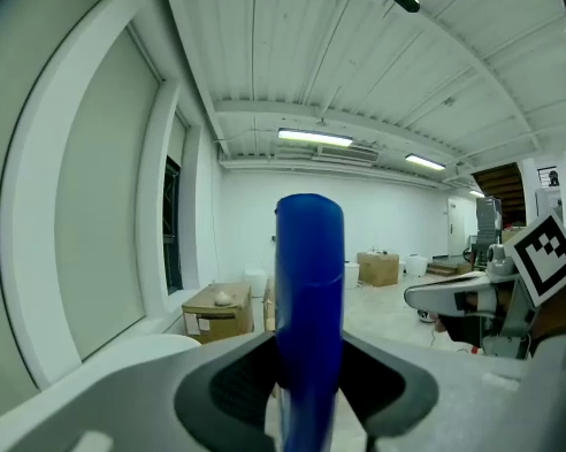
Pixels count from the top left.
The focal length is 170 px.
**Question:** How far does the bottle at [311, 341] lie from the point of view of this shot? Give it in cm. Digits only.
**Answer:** 7.4

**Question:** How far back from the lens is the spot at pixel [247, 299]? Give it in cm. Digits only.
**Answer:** 146.2

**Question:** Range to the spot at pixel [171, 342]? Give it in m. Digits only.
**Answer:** 0.711

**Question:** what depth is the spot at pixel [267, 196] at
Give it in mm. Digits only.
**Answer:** 3566

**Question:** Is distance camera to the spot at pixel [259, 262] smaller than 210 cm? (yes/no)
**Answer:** No

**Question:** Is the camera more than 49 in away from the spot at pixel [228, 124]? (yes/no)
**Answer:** Yes

